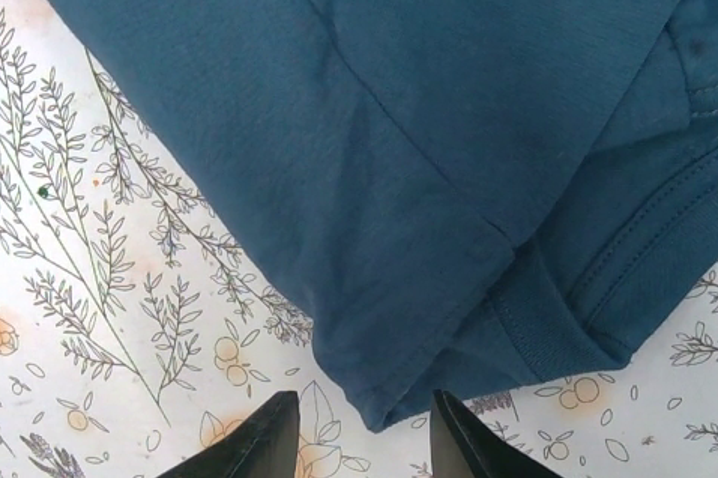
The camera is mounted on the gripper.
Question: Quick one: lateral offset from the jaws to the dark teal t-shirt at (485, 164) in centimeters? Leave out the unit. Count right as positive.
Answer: +3.3

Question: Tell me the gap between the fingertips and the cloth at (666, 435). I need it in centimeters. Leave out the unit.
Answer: 11.0

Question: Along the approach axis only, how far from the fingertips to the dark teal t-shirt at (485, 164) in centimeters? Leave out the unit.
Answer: 5.8

